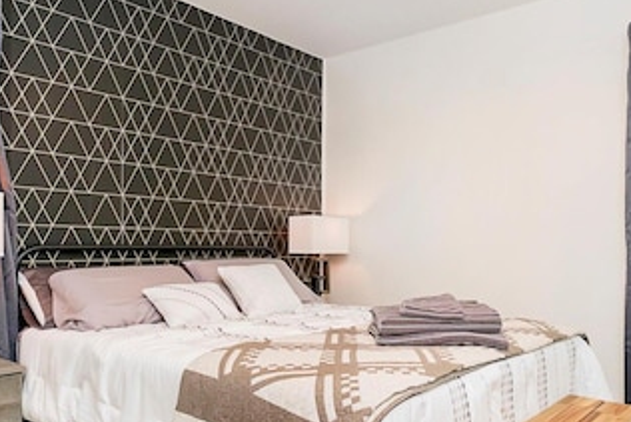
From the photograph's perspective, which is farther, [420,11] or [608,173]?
[420,11]

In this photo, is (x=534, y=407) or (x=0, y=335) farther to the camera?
(x=0, y=335)

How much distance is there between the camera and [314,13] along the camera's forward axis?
3920mm

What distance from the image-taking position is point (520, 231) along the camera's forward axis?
348 centimetres

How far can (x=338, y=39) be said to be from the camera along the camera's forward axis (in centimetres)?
438

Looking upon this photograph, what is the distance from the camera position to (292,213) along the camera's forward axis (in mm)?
4535

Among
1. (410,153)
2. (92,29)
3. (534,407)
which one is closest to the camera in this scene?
(534,407)

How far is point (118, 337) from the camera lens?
2508mm

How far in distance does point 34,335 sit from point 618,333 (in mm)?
3083

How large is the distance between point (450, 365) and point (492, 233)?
80.4 inches

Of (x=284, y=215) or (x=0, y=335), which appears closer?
(x=0, y=335)

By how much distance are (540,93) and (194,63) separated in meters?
2.26

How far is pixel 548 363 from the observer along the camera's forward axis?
2.14 metres

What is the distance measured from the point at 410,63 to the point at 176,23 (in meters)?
1.64

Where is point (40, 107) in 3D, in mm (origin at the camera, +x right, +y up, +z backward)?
(-1397, 524, -3194)

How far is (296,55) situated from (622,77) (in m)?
2.49

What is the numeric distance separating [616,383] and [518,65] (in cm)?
209

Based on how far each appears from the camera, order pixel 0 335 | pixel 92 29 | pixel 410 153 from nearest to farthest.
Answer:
1. pixel 0 335
2. pixel 92 29
3. pixel 410 153

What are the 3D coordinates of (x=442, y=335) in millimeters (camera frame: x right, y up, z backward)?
(507, -490, -2114)

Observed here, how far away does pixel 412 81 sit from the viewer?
4211 mm

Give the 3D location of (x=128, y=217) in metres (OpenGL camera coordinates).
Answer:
(-1.07, -0.05, -3.49)

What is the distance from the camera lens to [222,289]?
3259 mm

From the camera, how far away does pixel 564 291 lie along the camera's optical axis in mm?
3251
